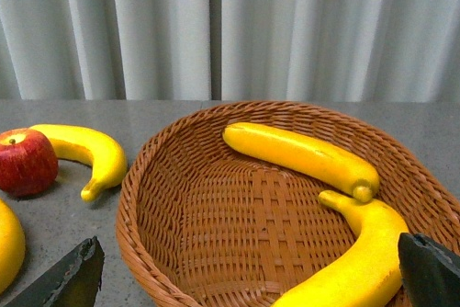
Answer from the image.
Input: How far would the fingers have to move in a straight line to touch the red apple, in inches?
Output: about 13.1 in
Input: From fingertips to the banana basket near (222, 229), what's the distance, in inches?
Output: about 9.2 in
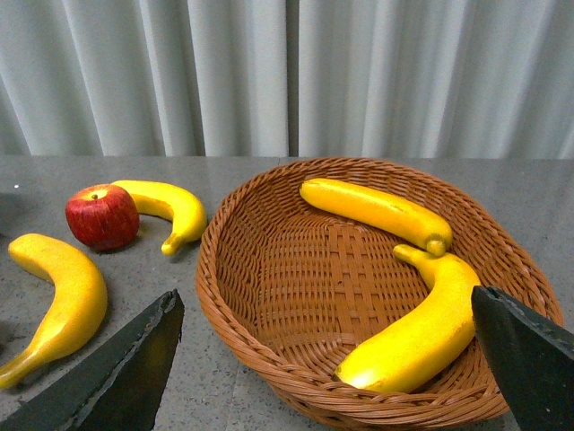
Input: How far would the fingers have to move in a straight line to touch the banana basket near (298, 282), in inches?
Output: about 9.2 in
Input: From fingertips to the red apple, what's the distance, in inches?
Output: about 13.1 in
